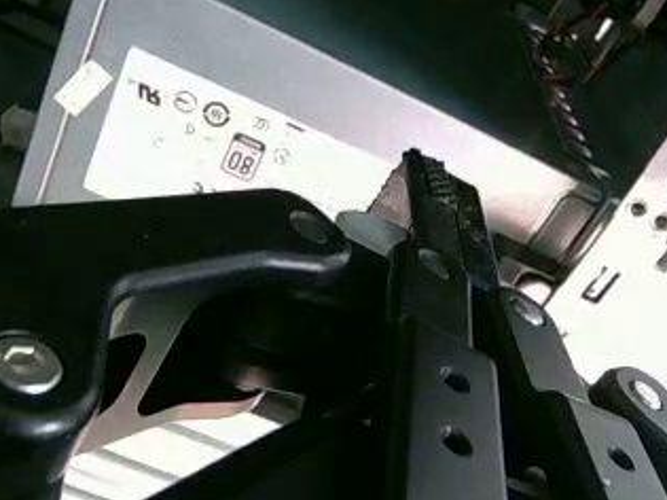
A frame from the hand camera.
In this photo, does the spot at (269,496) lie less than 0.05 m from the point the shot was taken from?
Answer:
no
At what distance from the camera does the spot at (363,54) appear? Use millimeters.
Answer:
Around 214 mm.
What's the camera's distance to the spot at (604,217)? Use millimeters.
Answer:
Estimated at 208 mm.
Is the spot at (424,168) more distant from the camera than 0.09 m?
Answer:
yes
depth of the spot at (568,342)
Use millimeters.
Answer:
Maybe 222 mm.
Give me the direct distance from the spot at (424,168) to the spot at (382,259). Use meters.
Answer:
It comes to 0.042 m.
